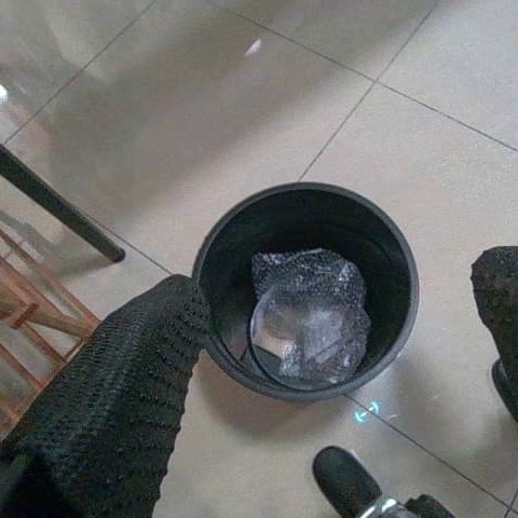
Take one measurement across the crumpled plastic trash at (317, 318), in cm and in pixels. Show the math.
True size ≈ 18.5 cm
Edges: (250, 318), (369, 318)
Size in the image = 369 - 250 = 119 px
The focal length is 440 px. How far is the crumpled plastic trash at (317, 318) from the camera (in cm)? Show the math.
Depth = focal length × true size / size in the image = 440 × 18.5 / 119 = 68.4 cm
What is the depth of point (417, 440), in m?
0.659
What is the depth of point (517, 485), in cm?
64.3
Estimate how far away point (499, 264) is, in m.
0.088
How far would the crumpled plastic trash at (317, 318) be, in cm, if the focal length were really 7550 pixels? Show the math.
Depth = focal length × true size / size in the image = 7550 × 18.5 / 119 = 1173.7 cm
